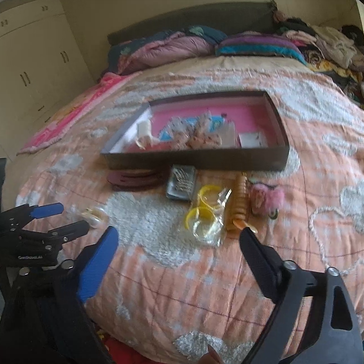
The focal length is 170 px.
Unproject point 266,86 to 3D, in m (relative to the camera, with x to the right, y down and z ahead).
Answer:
(0.261, -0.292, 0.424)

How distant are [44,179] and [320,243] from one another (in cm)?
59.0

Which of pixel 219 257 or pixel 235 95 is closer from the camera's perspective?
pixel 219 257

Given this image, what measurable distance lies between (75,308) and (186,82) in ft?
2.213

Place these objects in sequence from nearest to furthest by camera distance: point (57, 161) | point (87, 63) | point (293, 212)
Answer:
1. point (293, 212)
2. point (57, 161)
3. point (87, 63)

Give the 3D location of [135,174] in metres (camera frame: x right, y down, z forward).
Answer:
(-0.073, -0.011, 0.265)

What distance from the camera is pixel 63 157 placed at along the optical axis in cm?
42.2

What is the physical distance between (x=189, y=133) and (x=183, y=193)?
0.106m

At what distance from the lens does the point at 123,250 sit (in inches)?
7.58

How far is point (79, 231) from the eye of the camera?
17.0cm

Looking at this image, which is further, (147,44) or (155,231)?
(147,44)

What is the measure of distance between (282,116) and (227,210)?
0.820 feet

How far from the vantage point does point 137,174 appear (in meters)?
0.265

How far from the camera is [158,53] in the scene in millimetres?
1048

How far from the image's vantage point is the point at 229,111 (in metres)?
0.343

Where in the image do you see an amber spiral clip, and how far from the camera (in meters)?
[239,205], 0.184 meters

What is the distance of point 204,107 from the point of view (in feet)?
1.251

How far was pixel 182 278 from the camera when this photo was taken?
0.158 metres
